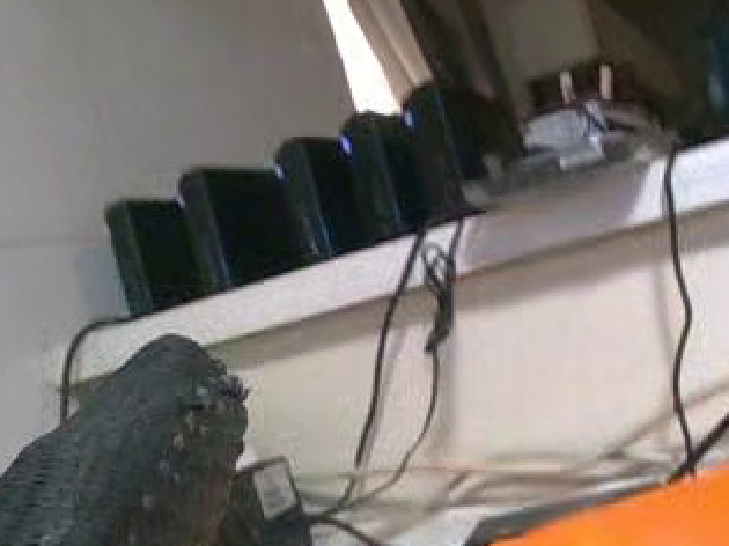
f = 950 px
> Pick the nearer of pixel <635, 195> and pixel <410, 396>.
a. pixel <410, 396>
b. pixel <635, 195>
b
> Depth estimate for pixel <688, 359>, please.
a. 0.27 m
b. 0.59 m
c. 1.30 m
b
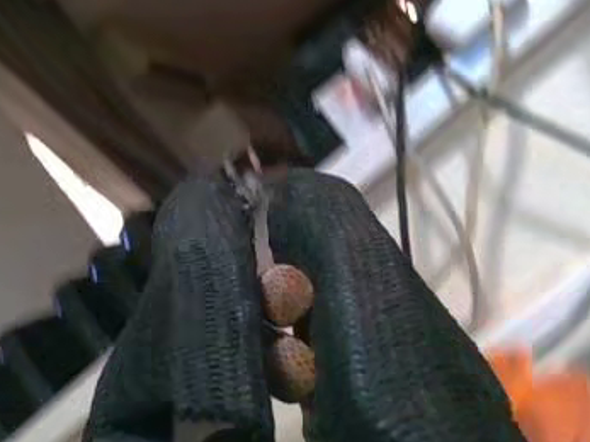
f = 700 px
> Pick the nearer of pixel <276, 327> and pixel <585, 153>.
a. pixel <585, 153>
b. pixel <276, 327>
b
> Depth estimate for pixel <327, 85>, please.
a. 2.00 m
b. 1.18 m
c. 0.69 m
c
